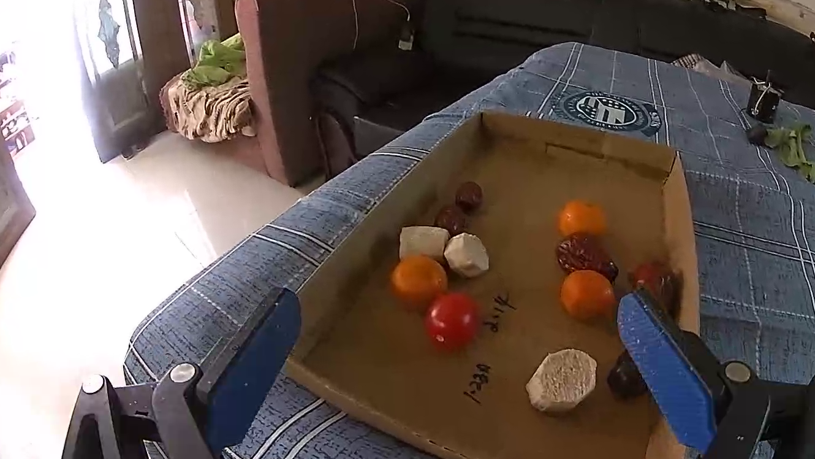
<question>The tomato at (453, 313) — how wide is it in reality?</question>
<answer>Approx. 2.9 centimeters</answer>
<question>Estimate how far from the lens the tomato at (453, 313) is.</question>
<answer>Approx. 18.7 centimeters</answer>
